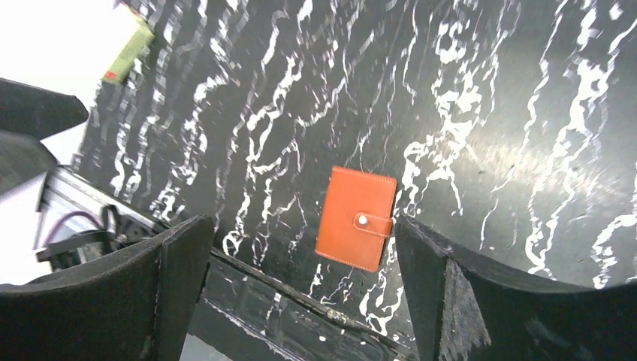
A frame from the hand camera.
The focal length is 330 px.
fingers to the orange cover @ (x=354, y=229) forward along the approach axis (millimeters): 112
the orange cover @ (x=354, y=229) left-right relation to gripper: right
